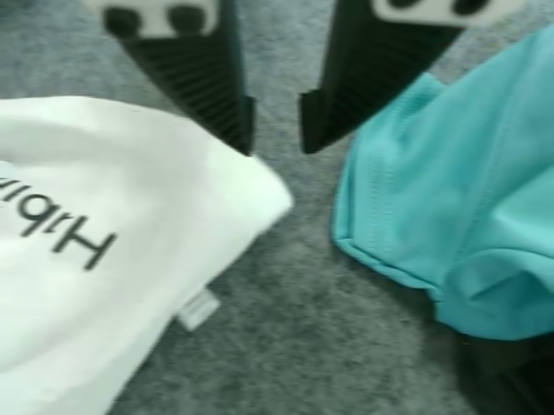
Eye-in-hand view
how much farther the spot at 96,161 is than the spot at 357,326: 0.027 meters
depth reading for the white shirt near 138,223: 0.170 meters
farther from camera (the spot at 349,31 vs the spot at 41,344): the spot at 41,344
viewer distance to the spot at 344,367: 0.147 meters
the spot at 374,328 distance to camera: 0.154 meters
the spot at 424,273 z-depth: 0.162 meters
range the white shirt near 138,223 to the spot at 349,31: 0.122 meters
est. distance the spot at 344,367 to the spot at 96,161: 0.139 meters
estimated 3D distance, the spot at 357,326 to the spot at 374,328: 0.006 meters
